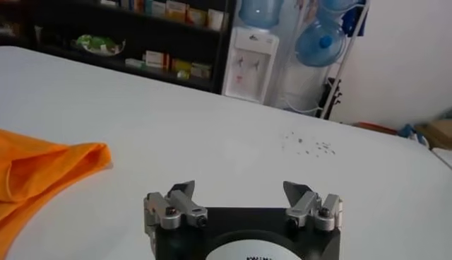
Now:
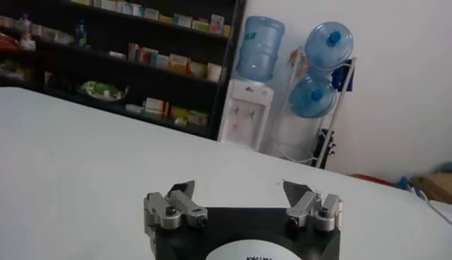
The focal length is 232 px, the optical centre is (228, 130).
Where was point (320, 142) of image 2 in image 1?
[326, 91]
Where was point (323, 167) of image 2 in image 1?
[327, 116]
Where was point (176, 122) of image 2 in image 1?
[179, 76]
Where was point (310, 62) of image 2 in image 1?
[319, 3]
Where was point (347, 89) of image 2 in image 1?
[359, 34]
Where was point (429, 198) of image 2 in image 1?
[430, 144]
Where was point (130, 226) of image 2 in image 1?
[147, 182]
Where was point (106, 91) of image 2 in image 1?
[102, 45]
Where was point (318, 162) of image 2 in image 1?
[323, 112]
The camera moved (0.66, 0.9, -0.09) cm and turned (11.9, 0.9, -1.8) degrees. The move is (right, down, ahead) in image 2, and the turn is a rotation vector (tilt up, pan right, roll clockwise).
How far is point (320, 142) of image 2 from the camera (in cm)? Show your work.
Same point in image 1: (326, 91)
Lens distortion: small
Corrected for the turn = (326, 91) rotated by (-11.9, -0.9, 1.8) degrees = (321, 143)
Parallax in x = 321 - 320 = 1 px, too small to triangulate
Estimated depth ~ 178.8 cm
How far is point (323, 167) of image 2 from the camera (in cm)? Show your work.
Same point in image 1: (327, 116)
Lens distortion: small
Corrected for the turn = (327, 116) rotated by (-11.9, -0.9, 1.8) degrees = (323, 167)
Parallax in x = 323 - 323 = 0 px, too small to triangulate
Estimated depth ~ 183.6 cm
